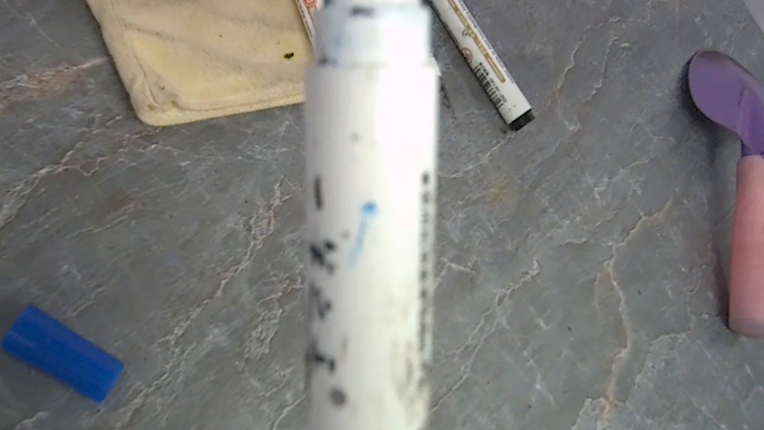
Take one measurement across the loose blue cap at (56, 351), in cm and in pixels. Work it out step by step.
Physical span ≈ 3.4 cm
Edge pixels: (12, 324), (114, 386)
Apparent span = sqrt((114 - 12)^2 + (386 - 324)^2) = 119 px
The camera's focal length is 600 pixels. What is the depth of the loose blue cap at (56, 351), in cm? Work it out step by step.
Depth = focal length * physical span / apparent span = 600 * 3.4 / 119 = 17.1 cm
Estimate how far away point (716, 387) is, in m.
0.316
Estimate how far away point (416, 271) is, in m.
0.058
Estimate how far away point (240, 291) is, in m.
0.223
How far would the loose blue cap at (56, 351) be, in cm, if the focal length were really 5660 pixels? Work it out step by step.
Depth = focal length * physical span / apparent span = 5660 * 3.4 / 119 = 161.7 cm
